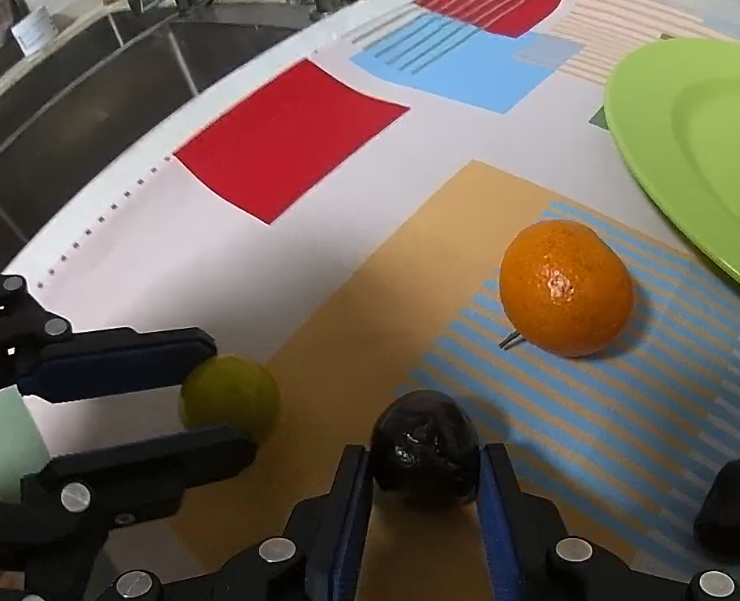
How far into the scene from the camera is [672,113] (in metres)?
0.180

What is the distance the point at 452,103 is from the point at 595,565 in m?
0.215

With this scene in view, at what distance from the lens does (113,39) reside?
77.6 centimetres

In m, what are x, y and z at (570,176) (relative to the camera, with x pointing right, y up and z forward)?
(0.081, 0.052, 0.181)

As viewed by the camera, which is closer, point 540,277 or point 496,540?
point 496,540

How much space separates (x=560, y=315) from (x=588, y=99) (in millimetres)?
155

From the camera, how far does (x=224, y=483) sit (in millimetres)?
138

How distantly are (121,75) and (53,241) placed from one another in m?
0.360

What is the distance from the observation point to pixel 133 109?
41.8 cm

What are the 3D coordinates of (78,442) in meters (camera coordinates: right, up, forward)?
(-0.116, -0.053, 0.159)

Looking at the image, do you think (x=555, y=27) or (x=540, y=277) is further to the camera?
(x=555, y=27)

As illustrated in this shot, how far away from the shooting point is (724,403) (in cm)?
11.6

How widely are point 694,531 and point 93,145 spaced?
1.708ft

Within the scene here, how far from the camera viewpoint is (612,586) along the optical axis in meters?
0.060

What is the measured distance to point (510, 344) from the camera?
145 millimetres

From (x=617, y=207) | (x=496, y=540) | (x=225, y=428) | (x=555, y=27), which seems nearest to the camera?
(x=496, y=540)

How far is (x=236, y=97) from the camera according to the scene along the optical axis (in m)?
0.281

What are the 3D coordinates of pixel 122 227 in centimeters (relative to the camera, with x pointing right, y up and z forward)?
(-12.1, 3.7, 21.3)

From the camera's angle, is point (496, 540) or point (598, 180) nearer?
point (496, 540)

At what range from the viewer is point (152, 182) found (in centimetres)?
22.1

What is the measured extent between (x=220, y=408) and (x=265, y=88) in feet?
0.637

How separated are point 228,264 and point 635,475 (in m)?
0.165

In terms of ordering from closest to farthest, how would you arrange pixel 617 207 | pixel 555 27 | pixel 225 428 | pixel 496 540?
1. pixel 496 540
2. pixel 225 428
3. pixel 617 207
4. pixel 555 27
